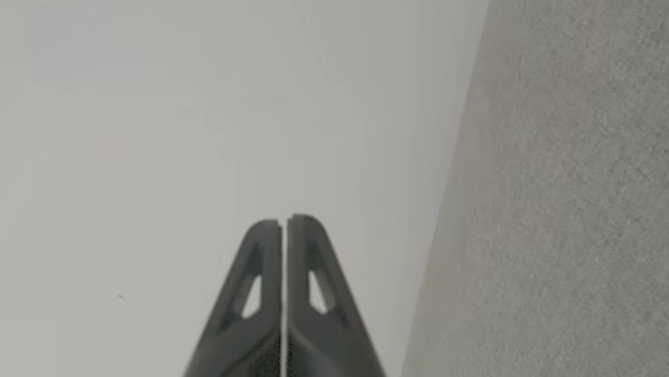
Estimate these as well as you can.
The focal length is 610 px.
greater camera distance (pixel <652, 226>, pixel <496, 152>): Pixel <496, 152>.
pixel <545, 143> vs pixel <651, 179> nearer: Pixel <651, 179>.
pixel <605, 160> depth value: 23.7 cm.
pixel <547, 293> distance to camera: 28.4 cm.
viewer distance to pixel <514, 40>: 32.6 cm.
point-to-point distance pixel <547, 293>–pixel <514, 40>: 13.2 cm.
